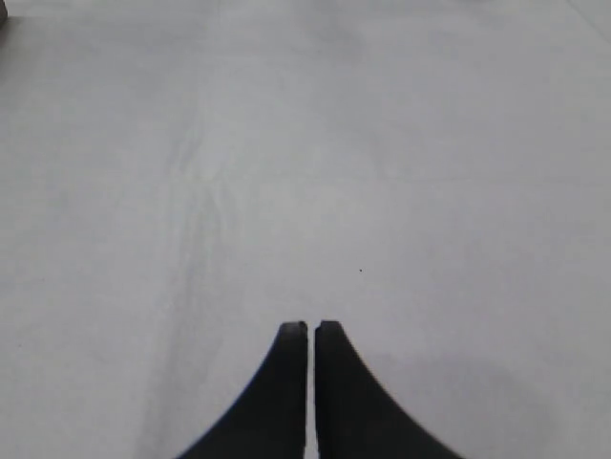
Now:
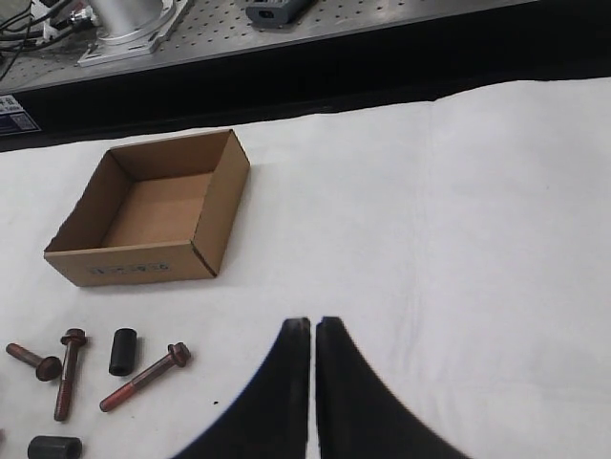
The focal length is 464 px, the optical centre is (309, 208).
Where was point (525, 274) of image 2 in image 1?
[297, 102]
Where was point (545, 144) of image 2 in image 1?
[318, 20]
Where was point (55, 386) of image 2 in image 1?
out of view
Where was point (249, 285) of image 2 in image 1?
out of view
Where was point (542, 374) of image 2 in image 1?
[307, 165]
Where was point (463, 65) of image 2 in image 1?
out of view
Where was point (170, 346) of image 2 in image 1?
out of view
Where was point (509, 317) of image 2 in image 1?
[282, 130]
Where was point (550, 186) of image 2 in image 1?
[320, 47]
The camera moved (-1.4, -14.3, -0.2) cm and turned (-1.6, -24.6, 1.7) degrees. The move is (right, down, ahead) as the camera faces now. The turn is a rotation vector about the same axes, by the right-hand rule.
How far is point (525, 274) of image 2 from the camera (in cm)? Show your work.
In image 1: (297, 102)
Lens distortion: small
Without the rotation = (297, 102) rotated by (1.6, 24.6, -1.7) degrees = (504, 76)
Disparity in y = 76 - 274 = -198 px
Pixels from centre = 76 - 208 = -132 px
Depth = (focal length · move down - pixels from centre · move ahead) / disparity = (464 · (-14.3) - (-132) · (-0.2)) / (-198) = (-6635.2 - 26.4) / (-198) = -6661.6 / (-198) = 33.6 cm
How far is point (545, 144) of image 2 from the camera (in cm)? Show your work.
In image 1: (318, 20)
Lens distortion: small
Without the rotation = (318, 20) rotated by (1.6, 24.6, -1.7) degrees = (527, -20)
Disparity in y = -20 - 144 = -164 px
Pixels from centre = -20 - 208 = -228 px
Depth = (focal length · move down - pixels from centre · move ahead) / disparity = (464 · (-14.3) - (-228) · (-0.2)) / (-164) = (-6635.2 - 45.6) / (-164) = -6680.8 / (-164) = 40.7 cm
